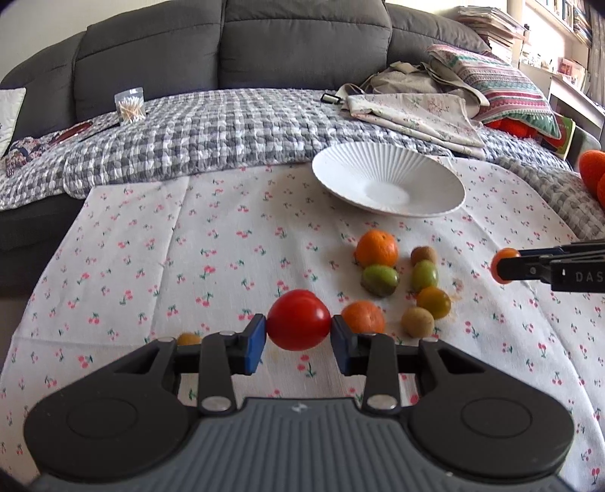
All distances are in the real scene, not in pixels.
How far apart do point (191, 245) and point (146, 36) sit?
3.089 feet

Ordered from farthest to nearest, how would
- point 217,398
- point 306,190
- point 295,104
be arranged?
point 295,104 → point 306,190 → point 217,398

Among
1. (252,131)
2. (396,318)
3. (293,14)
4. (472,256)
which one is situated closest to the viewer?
(396,318)

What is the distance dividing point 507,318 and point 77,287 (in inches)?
18.29

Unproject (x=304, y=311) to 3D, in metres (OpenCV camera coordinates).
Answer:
(0.003, 0.030, 0.145)

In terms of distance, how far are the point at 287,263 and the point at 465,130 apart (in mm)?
545

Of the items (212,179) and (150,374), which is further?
(212,179)

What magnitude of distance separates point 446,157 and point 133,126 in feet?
2.054

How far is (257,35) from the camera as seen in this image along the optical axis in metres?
0.730

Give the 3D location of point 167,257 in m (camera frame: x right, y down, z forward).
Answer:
(-0.146, 0.003, 0.290)

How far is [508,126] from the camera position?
0.611 metres

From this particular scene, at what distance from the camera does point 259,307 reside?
0.810 ft

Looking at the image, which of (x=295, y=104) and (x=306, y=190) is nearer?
(x=306, y=190)

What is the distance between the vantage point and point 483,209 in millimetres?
377

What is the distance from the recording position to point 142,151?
0.406m

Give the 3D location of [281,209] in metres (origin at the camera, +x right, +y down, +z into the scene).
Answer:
(-0.021, -0.058, 0.357)

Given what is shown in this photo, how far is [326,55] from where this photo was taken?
75.6 centimetres

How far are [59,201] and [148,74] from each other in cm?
60.7

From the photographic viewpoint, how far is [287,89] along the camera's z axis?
789 mm

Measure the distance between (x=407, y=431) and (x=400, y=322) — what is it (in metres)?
0.195

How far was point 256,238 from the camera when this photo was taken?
12.52 inches

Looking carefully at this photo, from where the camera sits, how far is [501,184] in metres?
0.417

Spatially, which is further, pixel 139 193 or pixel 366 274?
pixel 139 193
